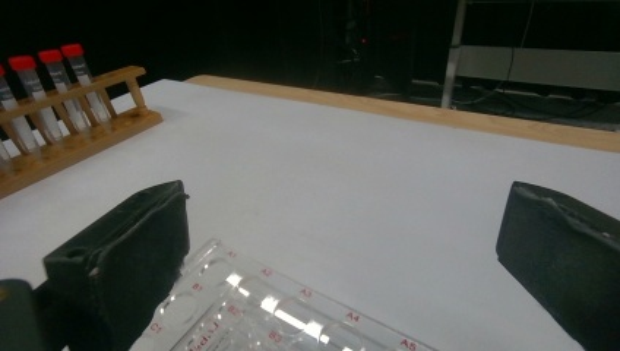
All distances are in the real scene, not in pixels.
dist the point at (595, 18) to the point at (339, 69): 1.20 meters
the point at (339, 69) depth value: 1.79 meters
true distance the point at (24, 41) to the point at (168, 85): 0.73 meters
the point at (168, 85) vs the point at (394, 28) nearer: The point at (168, 85)
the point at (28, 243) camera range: 0.30 meters
